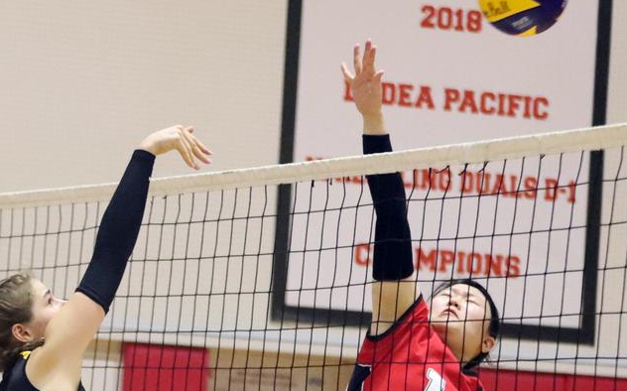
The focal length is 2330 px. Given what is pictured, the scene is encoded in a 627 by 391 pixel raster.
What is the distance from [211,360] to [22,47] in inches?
84.9

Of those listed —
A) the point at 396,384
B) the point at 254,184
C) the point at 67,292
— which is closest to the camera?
the point at 396,384

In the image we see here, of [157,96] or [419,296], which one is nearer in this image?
[419,296]

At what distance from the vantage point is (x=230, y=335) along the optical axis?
13.4 metres

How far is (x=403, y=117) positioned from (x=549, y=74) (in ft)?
3.18

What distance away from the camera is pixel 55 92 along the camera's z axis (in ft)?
44.7

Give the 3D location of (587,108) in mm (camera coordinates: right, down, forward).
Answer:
(1675, -530, 14270)

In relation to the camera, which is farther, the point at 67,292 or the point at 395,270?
the point at 67,292

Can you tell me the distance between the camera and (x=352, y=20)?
46.3ft

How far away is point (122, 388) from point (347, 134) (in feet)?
6.96

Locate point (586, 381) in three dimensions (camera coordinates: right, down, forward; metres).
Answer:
(1.62, 1.10, 13.86)

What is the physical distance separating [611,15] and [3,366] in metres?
9.31

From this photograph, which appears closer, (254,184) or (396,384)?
(396,384)

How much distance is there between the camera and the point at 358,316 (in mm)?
13408

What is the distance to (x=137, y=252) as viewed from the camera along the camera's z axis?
13.3m

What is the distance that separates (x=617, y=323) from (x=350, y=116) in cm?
203

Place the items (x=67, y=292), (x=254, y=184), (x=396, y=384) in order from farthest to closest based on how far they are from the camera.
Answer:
(x=67, y=292), (x=254, y=184), (x=396, y=384)

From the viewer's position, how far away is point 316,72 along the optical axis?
45.9ft

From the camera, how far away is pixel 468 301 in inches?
261

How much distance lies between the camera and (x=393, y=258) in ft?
20.3

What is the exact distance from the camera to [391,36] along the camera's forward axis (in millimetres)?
14178

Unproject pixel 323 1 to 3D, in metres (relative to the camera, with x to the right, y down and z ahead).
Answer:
(0.06, -1.17, 14.09)

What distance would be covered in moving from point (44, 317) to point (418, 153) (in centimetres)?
143
